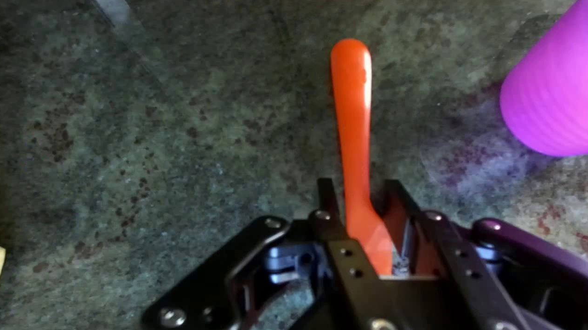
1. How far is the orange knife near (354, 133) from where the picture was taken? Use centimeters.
17.7 cm
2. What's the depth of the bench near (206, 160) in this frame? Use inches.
7.0 in
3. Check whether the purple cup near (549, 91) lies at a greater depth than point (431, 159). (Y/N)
N
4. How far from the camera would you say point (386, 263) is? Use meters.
0.167 m
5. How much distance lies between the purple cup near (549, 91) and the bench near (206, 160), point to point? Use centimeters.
16.2 cm
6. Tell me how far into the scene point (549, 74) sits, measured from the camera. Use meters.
0.144 m
